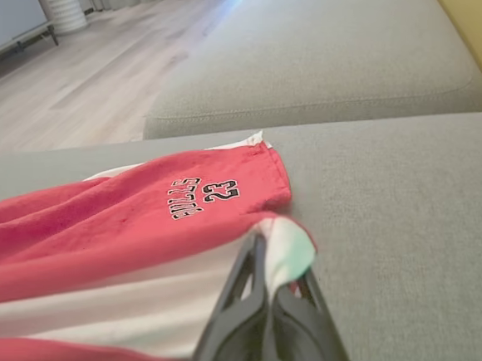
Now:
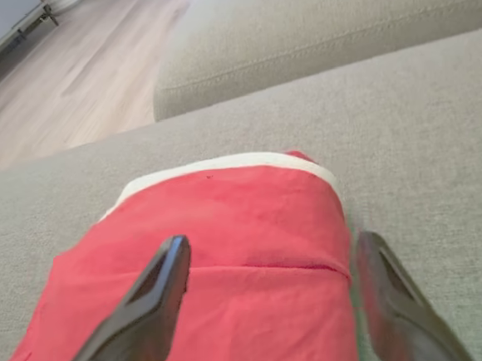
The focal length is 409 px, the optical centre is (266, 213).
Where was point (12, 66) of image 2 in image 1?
[5, 73]
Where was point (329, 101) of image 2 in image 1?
[274, 144]
